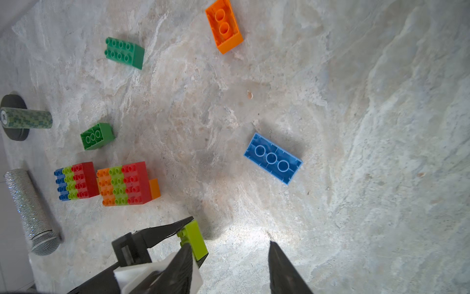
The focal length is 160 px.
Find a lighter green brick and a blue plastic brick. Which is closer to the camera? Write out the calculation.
Lighter green brick: at (96, 136), depth ≈ 32.0 cm
Blue plastic brick: at (273, 158), depth ≈ 20.5 cm
Comparison: 20.5 < 32.0
Closer: blue plastic brick
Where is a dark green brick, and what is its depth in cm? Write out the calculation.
Location: (124, 52)
Edge pixels: (106, 46), (143, 58)
Apparent span = sqrt((143 - 106)^2 + (58 - 46)^2) = 39 px
Physical span ≈ 7.1 cm
Distance from the camera = focal length * physical span / apparent span = 160 * 7.1 / 39 = 29.1 cm
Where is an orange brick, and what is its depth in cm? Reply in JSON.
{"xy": [223, 26], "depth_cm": 21.2}
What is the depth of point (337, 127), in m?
0.19
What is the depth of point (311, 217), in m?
0.21
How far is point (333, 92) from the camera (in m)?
0.19
